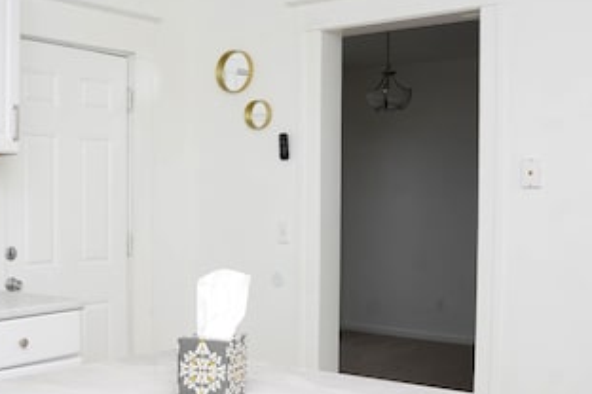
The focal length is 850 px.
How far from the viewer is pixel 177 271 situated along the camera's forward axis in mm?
4960

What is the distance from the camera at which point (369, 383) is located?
7.40 feet

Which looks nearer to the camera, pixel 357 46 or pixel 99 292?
pixel 99 292

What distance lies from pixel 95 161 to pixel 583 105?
238 centimetres

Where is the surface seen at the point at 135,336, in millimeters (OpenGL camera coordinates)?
(-903, -785, -4706)

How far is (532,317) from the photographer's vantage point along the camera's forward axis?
393 centimetres

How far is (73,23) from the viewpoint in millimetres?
4358

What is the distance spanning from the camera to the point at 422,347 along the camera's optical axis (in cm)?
786

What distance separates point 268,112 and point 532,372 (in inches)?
77.5

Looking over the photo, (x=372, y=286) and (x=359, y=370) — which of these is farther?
(x=372, y=286)

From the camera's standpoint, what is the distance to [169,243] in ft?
16.1

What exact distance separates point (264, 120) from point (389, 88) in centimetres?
350

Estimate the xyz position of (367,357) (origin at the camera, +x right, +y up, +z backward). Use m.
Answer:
(0.61, -1.38, -7.31)

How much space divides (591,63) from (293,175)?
5.27 feet

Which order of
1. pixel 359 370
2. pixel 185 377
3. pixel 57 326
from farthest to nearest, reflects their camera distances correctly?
pixel 359 370 → pixel 57 326 → pixel 185 377

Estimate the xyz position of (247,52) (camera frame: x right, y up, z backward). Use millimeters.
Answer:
(-279, 813, -4892)

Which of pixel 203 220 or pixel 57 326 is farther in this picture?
pixel 203 220

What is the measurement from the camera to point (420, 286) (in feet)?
27.5

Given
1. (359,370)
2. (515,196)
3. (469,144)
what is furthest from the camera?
(469,144)

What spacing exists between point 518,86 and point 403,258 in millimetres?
4605

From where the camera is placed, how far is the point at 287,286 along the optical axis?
4741 millimetres

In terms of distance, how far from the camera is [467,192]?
8051mm

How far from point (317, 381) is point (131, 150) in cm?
275
